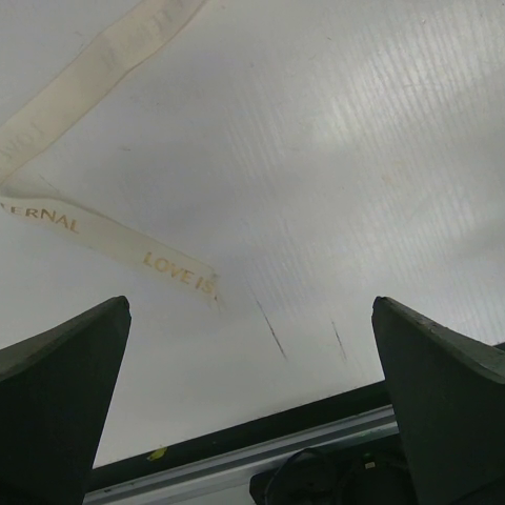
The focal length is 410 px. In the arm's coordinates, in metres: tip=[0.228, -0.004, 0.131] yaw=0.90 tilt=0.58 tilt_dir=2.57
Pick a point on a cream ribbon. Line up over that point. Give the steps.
Cream ribbon: at (154, 21)
Spot straight below the gripper: (263, 229)
Error right in the picture ≈ -0.062 m
Error up in the picture ≈ 0.118 m
Picture right, in the arm's axes = (cos(yaw), sin(yaw)) = (cos(0.90), sin(0.90)) = (0.622, 0.783)
Picture up, in the arm's axes = (-sin(yaw), cos(yaw)) = (-0.783, 0.622)
Move = error right × picture right + error up × picture up = -0.062 × (0.622, 0.783) + 0.118 × (-0.783, 0.622) = (-0.131, 0.025) m
New position = tip + move = (0.228, -0.004) + (-0.131, 0.025) = (0.097, 0.021) m
Distance to move = √((-0.131)² + 0.025²) = 0.133 m
Lined up before the move (within 0.02 m)? 0.133 ≥ 0.02, so no
